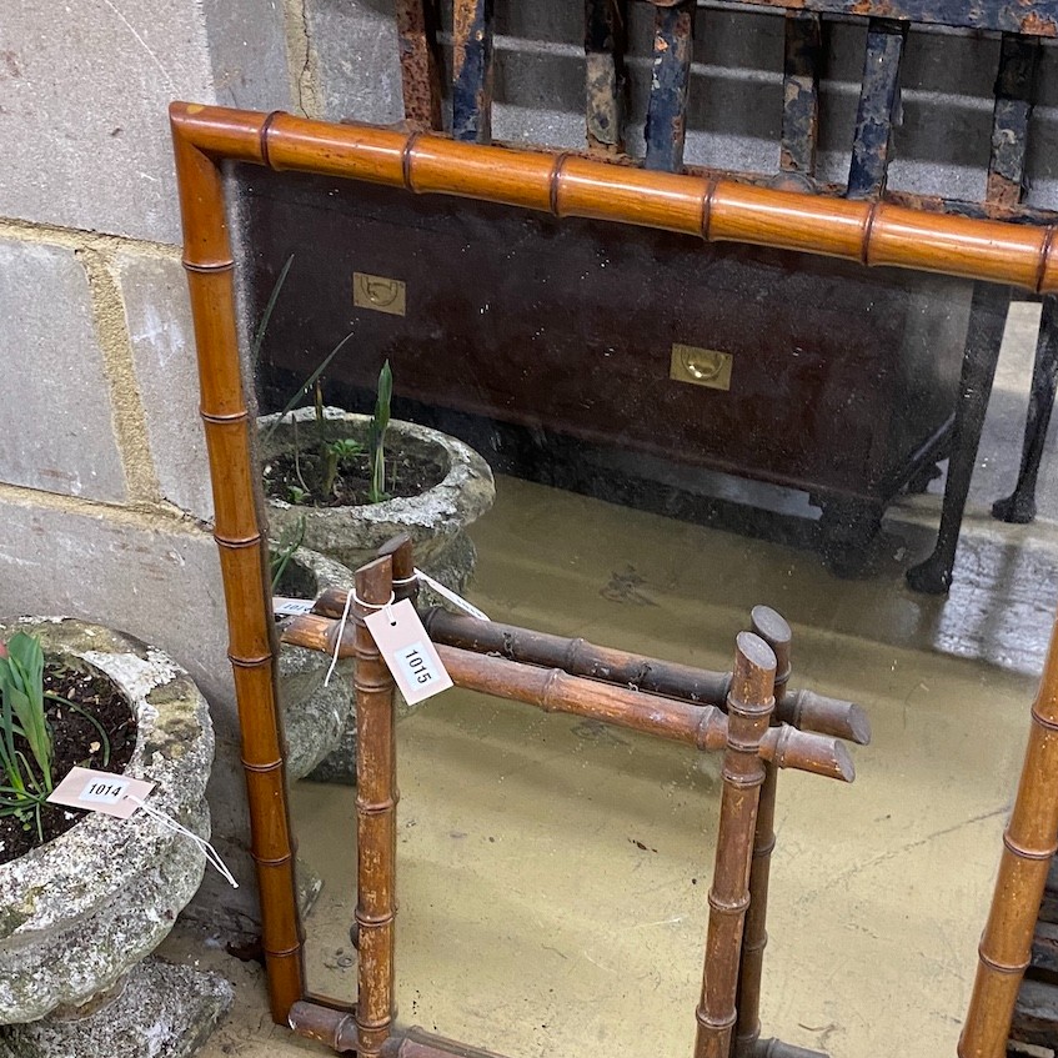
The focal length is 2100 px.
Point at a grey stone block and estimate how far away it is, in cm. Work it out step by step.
Pixel: (168, 379)
Opposite edges: (145, 256), (194, 516)
Apparent span = √((194 - 145)² + (516 - 256)²) = 265 px
Real span ≈ 19.4 cm
Depth = focal length × real span / apparent span = 2100 × 19.4 / 265 = 153.7 cm
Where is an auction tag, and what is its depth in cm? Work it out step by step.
Pixel: (101, 792)
Opposite edges: (54, 787), (146, 795)
Apparent span = √((146 - 54)² + (795 - 787)²) = 92 px
Real span ≈ 6.6 cm
Depth = focal length × real span / apparent span = 2100 × 6.6 / 92 = 150.7 cm
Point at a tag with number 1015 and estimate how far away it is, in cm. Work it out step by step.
Pixel: (409, 652)
Opposite edges: (384, 608), (432, 696)
Apparent span = √((432 - 384)² + (696 - 608)²) = 100 px
Real span ≈ 6.9 cm
Depth = focal length × real span / apparent span = 2100 × 6.9 / 100 = 144.9 cm
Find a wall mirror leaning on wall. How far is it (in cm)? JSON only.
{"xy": [662, 543], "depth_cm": 147.9}
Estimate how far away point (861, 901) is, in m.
1.577
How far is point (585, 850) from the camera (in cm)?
161.2
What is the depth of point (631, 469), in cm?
146.9
